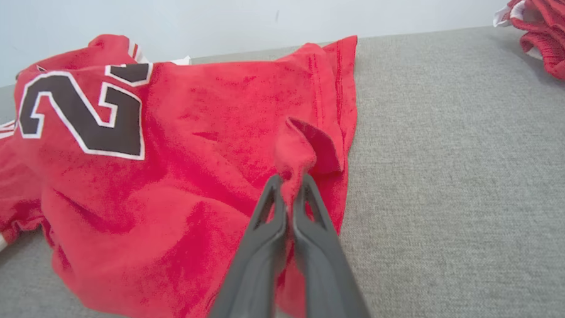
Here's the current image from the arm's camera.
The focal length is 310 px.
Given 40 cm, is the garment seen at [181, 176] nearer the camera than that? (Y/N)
Y
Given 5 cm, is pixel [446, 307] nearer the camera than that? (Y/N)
N
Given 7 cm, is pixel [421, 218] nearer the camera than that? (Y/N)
N
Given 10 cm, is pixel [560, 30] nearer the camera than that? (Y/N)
N
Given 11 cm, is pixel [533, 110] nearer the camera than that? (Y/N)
N
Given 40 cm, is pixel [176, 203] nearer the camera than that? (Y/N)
Y
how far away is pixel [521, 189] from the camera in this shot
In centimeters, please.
about 15.6 cm
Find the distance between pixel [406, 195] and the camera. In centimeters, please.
about 16.6 cm
